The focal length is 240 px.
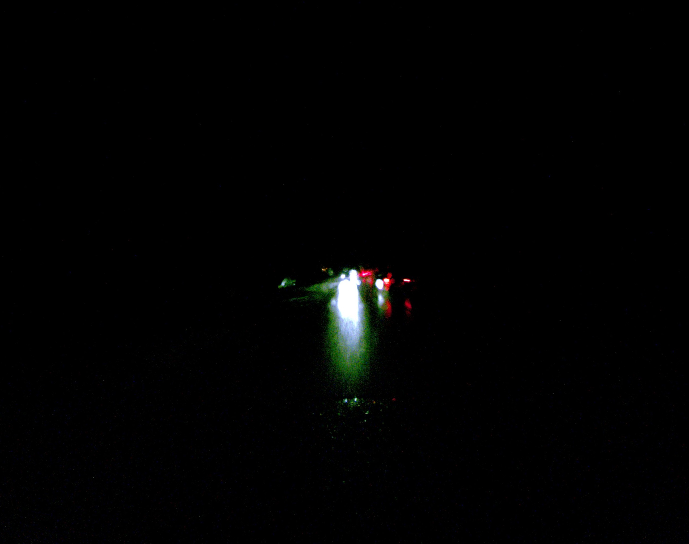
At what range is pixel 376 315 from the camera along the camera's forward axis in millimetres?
9195

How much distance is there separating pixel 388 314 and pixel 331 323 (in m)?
2.36

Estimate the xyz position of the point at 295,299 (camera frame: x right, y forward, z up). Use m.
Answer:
(-3.39, 16.37, -1.68)

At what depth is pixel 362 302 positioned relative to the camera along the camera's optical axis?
13.1 metres

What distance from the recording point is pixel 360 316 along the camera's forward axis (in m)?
9.06

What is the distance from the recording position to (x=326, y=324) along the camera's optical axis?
26.4ft

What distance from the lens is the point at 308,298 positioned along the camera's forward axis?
16.4 metres

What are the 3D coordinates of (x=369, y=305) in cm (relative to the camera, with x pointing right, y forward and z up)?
(115, 1189, -150)

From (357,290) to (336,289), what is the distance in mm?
2654

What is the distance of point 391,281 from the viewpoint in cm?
1430

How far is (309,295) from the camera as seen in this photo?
59.3ft

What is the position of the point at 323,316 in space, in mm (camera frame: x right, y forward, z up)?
(-855, 9347, -1605)

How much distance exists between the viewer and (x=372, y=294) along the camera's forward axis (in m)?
17.1

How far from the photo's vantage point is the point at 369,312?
9841 millimetres
